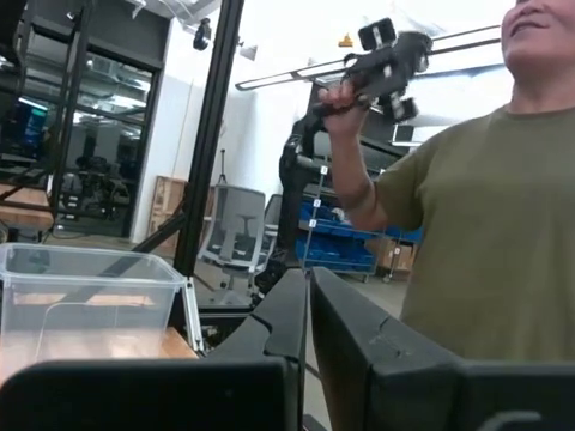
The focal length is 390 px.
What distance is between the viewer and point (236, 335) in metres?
0.067

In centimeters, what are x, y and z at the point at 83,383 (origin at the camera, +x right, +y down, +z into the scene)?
(-1.9, 1.5, 3.4)

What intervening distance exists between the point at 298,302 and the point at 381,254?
5645 mm

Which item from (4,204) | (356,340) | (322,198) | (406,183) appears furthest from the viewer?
(322,198)

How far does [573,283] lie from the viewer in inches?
21.82

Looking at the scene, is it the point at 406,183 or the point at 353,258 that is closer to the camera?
the point at 406,183

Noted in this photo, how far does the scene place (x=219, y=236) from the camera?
11.081 feet

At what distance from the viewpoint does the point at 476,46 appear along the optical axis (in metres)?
2.754

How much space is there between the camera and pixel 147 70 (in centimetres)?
487.4

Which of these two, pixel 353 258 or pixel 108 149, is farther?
pixel 353 258

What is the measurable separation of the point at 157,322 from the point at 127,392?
2.015 feet

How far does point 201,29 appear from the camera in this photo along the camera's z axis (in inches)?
179.90

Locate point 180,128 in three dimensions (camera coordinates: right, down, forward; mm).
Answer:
(-1394, -1125, 5000)

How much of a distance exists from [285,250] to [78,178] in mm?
2086

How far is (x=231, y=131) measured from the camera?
4697mm

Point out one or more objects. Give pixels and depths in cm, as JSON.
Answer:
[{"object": "olive shirt", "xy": [513, 240], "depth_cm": 60.7}]

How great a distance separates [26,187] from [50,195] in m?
0.422

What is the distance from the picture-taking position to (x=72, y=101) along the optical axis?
200.6 cm
